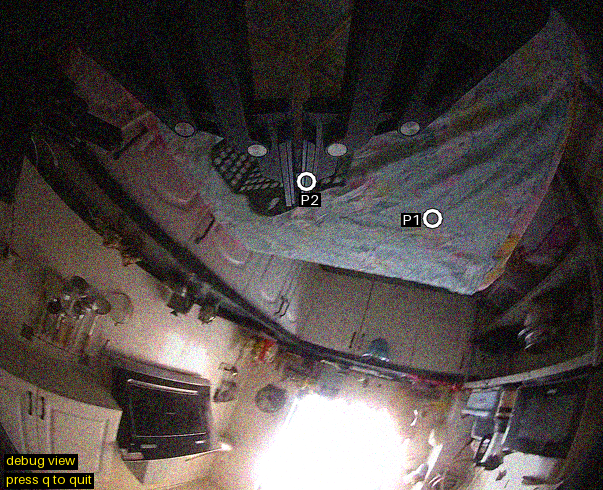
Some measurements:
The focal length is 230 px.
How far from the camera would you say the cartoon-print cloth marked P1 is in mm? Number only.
376
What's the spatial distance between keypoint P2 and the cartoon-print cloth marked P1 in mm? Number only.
364
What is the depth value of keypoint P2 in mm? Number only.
102
